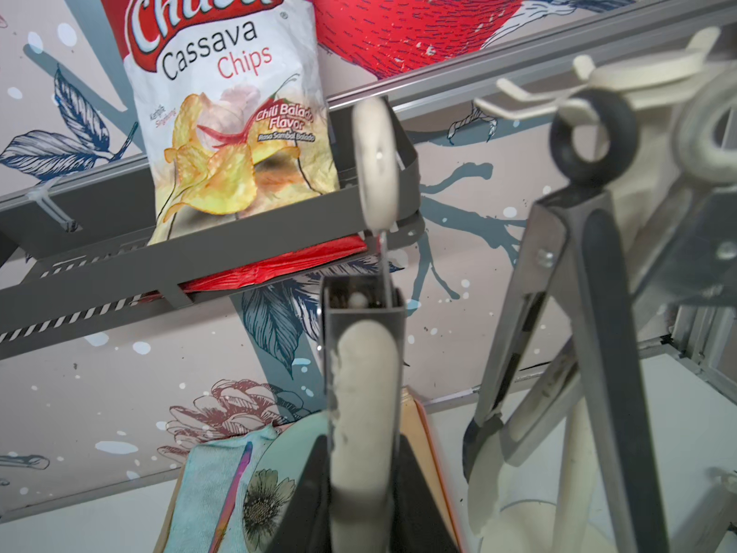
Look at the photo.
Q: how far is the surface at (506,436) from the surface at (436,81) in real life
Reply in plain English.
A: It comes to 10.7 inches.
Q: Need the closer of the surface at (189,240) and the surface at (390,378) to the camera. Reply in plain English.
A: I'd say the surface at (390,378).
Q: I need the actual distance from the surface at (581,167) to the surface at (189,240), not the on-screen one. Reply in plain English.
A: I'd say 8.3 inches.
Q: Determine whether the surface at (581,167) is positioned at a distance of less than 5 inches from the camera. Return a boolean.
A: True
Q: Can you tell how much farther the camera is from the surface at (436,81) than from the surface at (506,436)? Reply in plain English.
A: It's 4.8 inches deeper.
